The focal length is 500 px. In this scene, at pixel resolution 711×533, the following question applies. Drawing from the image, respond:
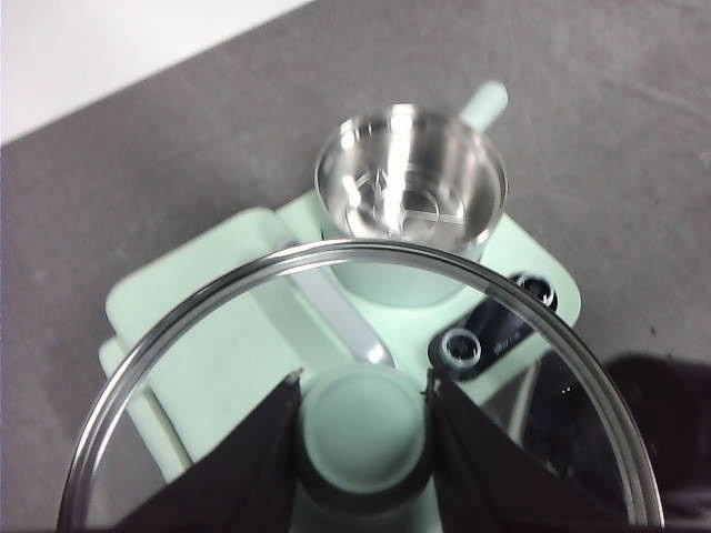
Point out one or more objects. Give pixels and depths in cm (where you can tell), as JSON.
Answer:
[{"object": "small steamer", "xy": [411, 200], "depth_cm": 46.5}, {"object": "glass lid", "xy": [201, 368]}, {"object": "black dial", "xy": [458, 350], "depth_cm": 41.0}]

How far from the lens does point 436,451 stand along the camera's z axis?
10.7cm

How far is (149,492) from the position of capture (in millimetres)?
426

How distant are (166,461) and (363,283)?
202 mm

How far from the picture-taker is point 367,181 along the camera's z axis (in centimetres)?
45.8

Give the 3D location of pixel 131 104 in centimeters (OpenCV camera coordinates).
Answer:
(-28.8, -20.1, 62.8)

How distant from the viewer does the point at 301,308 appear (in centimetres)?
41.1

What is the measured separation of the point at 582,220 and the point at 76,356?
1.764ft

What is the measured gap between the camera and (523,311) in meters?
0.17

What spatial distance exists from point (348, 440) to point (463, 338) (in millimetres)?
321

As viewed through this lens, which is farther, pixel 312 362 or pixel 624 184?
pixel 624 184

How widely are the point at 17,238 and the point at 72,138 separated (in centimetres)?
14.0

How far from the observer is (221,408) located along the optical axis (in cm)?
37.3

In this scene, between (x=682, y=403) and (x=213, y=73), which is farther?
(x=213, y=73)

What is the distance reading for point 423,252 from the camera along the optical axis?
0.17 m

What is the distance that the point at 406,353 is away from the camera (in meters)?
0.42

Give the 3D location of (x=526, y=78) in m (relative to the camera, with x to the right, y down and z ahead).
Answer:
(0.212, -0.247, 0.663)

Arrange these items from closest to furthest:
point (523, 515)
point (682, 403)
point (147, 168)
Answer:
point (523, 515) < point (682, 403) < point (147, 168)
